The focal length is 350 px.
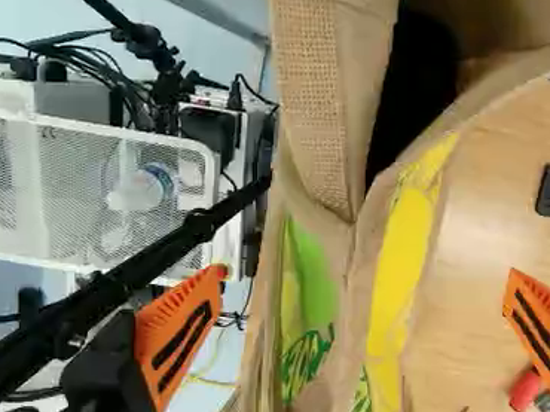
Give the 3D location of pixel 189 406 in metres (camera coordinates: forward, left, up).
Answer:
(1.555, 0.325, -0.804)

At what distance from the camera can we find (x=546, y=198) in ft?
1.230

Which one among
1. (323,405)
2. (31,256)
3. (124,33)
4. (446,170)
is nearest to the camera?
(323,405)

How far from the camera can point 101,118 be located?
758 mm

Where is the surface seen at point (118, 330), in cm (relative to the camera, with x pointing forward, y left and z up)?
(13.6, 5.1, -4.2)

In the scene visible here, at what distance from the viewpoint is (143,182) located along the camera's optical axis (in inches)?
21.74

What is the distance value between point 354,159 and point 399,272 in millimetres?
241

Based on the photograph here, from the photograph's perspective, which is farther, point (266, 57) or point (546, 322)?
point (266, 57)

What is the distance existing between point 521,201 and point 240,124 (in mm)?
462

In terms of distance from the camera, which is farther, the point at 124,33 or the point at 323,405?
the point at 124,33

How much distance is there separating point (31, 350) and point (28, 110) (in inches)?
20.97

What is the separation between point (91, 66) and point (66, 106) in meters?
0.099

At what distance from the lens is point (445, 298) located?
45.6cm

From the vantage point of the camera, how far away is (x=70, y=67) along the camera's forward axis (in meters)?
0.742

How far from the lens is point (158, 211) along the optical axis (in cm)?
62.2

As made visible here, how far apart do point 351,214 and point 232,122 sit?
0.523 m

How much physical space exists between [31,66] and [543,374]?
78.3cm

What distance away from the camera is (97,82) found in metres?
0.747

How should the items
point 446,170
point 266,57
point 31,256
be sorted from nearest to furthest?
point 446,170 → point 31,256 → point 266,57

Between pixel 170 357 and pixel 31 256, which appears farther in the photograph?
pixel 31 256

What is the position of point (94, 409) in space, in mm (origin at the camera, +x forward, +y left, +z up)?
(119, 51, -59)

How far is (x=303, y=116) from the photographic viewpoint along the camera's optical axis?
0.451 ft

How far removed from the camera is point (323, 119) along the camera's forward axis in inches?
5.37
